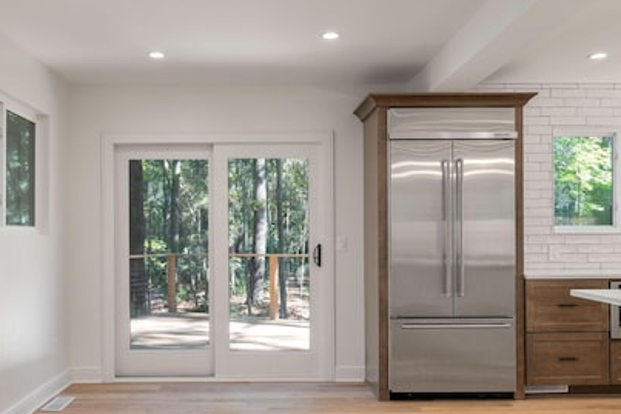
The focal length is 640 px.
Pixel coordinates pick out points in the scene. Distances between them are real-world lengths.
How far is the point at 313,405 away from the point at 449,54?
2.55 m

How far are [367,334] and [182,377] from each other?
1567 millimetres

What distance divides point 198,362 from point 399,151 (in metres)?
2.38

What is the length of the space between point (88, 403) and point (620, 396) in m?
3.89

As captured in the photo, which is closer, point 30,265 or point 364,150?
point 30,265

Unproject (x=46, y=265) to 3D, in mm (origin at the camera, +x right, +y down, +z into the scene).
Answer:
(-1931, 428, 4561)

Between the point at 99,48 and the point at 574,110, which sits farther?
the point at 574,110

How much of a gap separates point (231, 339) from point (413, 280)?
1605 mm

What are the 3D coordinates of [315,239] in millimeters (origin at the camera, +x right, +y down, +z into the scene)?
(33, 269, 5330)

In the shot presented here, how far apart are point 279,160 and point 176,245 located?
111 cm

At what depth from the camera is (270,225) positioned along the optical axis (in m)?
5.32

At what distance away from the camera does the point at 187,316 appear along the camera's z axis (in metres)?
5.27

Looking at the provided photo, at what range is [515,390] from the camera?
4741 mm

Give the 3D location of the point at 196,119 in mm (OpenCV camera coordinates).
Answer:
(-941, -722, 5266)

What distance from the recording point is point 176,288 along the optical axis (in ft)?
17.3

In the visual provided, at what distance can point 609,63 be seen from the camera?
4895 millimetres

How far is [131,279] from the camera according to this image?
5226 millimetres

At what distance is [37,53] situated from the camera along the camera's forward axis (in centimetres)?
428

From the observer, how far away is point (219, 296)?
5246 millimetres

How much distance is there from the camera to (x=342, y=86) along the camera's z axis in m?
5.39

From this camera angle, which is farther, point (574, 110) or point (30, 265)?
point (574, 110)
